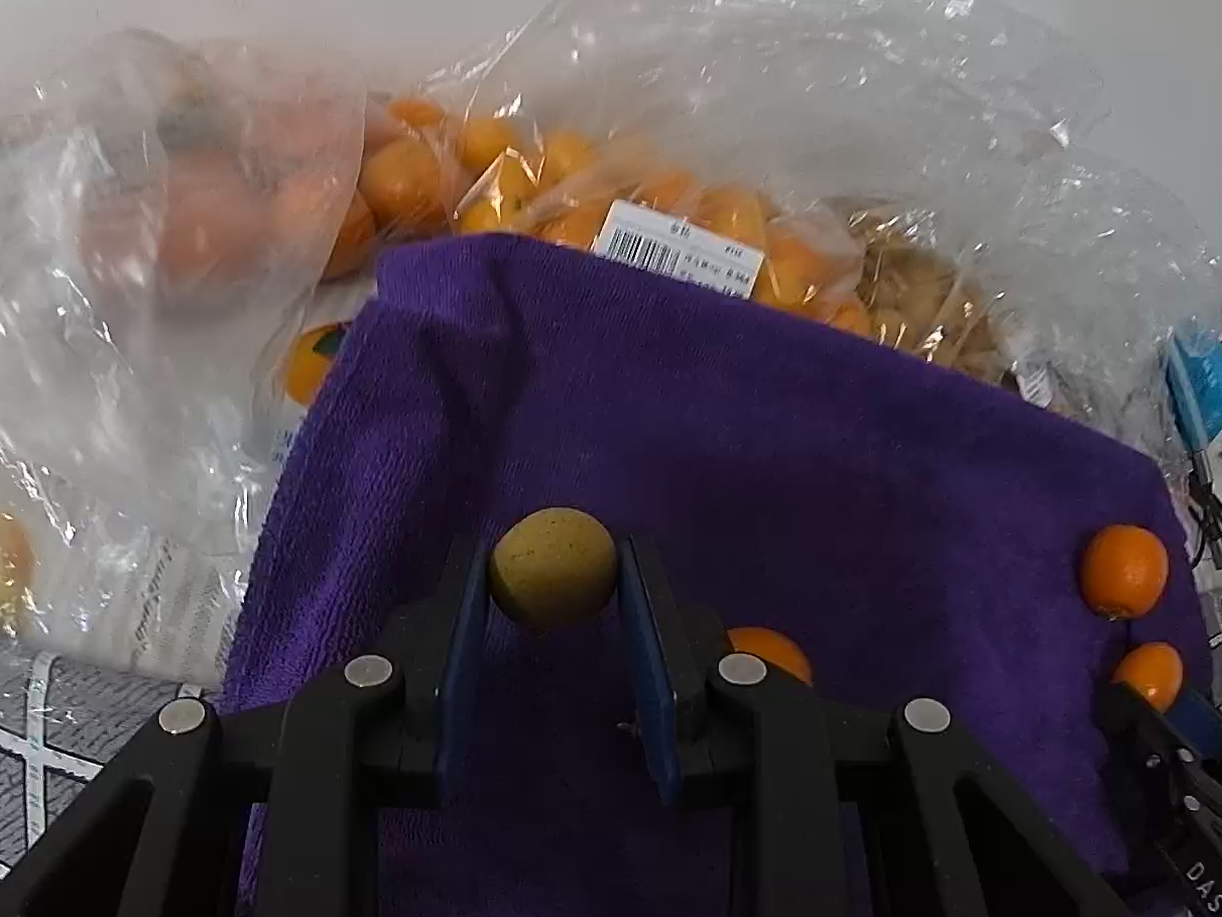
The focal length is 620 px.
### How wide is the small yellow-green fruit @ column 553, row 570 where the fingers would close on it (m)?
My estimate is 0.023 m.

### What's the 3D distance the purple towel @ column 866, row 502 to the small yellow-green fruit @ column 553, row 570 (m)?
They're about 0.131 m apart.

